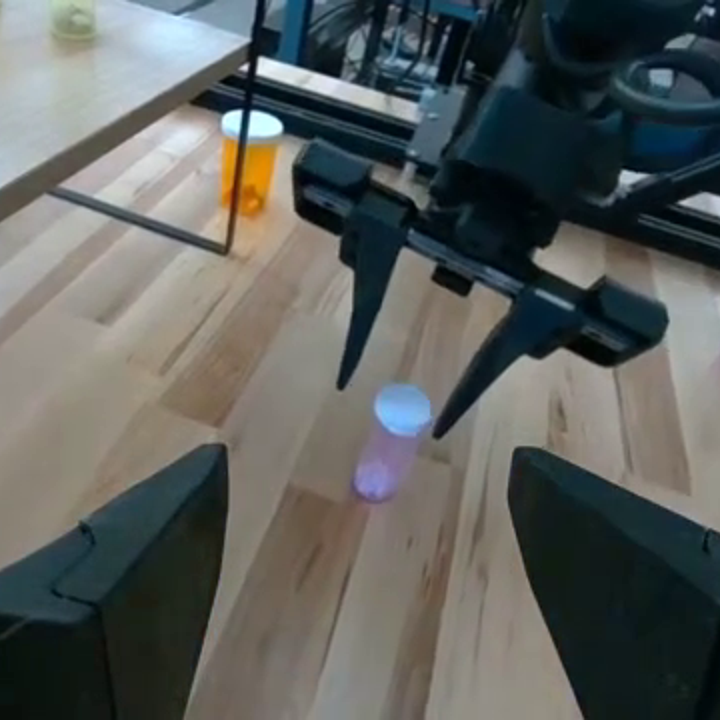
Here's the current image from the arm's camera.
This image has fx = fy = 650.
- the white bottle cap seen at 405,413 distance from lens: 29.1 centimeters
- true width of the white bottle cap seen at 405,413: 2.6 centimeters
